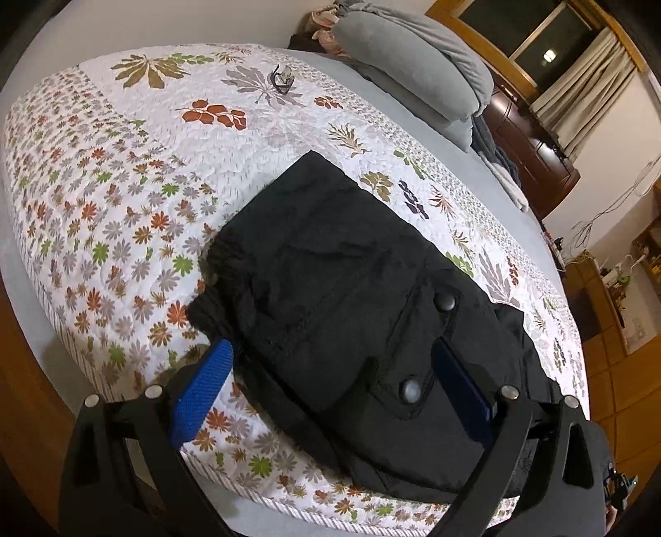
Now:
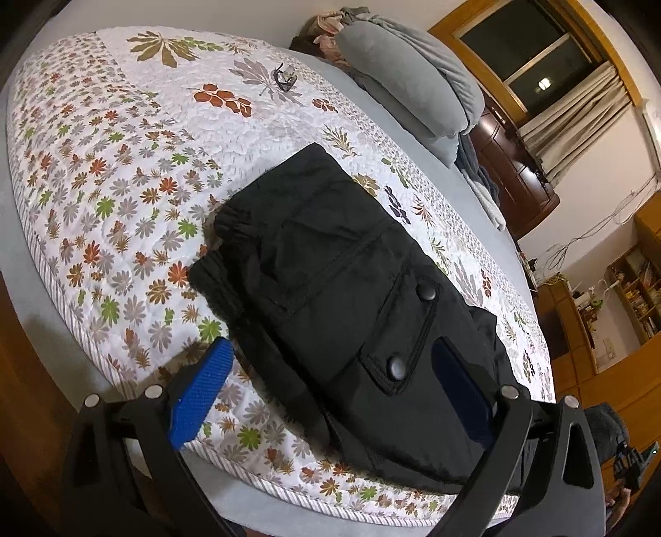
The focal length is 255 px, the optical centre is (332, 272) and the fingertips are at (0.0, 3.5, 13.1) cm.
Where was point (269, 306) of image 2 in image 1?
[266, 346]
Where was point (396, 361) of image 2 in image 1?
[410, 384]
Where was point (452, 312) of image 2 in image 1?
[474, 318]
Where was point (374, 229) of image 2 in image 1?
[383, 240]
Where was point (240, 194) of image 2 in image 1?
[234, 220]
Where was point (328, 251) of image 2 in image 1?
[330, 275]
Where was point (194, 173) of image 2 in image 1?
[186, 202]
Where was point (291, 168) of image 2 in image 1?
[286, 185]
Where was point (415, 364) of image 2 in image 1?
[432, 383]
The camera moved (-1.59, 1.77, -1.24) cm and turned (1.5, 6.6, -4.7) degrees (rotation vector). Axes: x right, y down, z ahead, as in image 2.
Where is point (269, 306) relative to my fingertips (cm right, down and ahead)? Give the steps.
Same point in image 1: (266, 346)
Lens distortion: small
Corrected for the turn = (266, 346) rotated by (-1.5, -6.6, 4.7) degrees = (226, 349)
Shift in x = 226 − 269 = -43 px
Pixels from centre = 226 − 332 = -106 px
Depth = (focal length × move right − pixels from centre × move ahead) / shift = (255 × (-1.59) − (-106) × (-1.24)) / (-43) = (-405.45 − 131.44) / (-43) = -536.89 / (-43) = 12.5 cm
Right of the camera = (x − centre x) × depth / focal length = (269 − 332) × 12.5 / 255 = -3.1 cm
Down from the camera = (y − centre y) × depth / focal length = (306 − 272) × 12.5 / 255 = 1.7 cm
From the fingertips = (right, down, depth) − fingertips = (-3.1, 1.7, 12.5) − (0.0, 3.5, 13.1) = (-3.1, -1.8, -0.6) cm
Would the fingertips close on that exact spot? maybe
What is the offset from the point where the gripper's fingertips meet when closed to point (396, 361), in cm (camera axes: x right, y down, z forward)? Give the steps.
Same point in image 1: (410, 384)
Lens distortion: too large to triangulate
Depth by eye ≈ 15.6 cm
Right of the camera ≈ 4.2 cm
Down from the camera ≈ 5.9 cm
From the fingertips = (right, down, depth) − fingertips = (4.2, 5.9, 15.6) − (0.0, 3.5, 13.1) = (4.2, 2.4, 2.5) cm
Would the fingertips close on that exact spot? no
